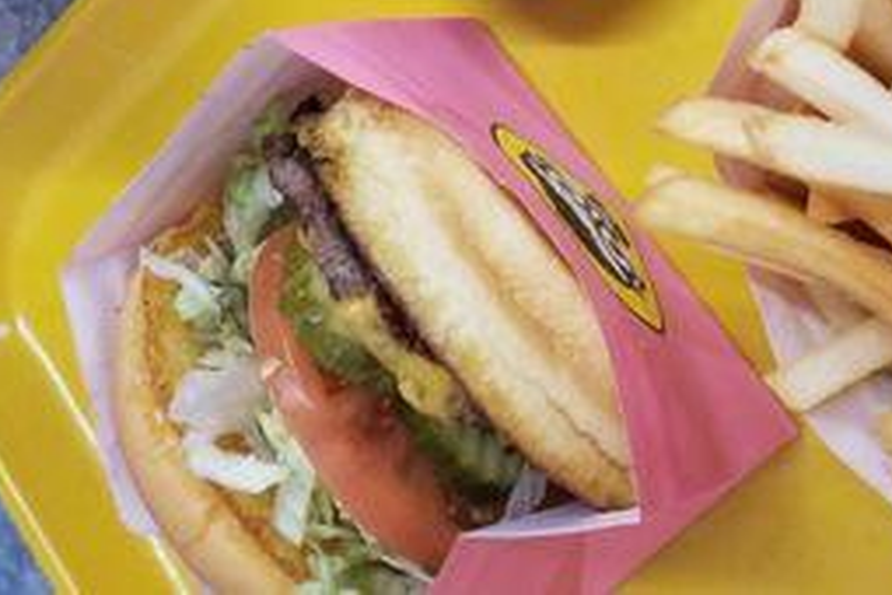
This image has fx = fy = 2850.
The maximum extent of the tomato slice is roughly 2.6 in.
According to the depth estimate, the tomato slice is 21.6 in from the camera.
